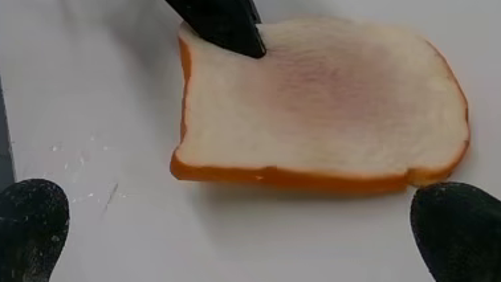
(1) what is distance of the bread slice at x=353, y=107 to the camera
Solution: 10.1 inches, roughly.
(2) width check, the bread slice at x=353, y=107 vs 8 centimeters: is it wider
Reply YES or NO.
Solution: YES
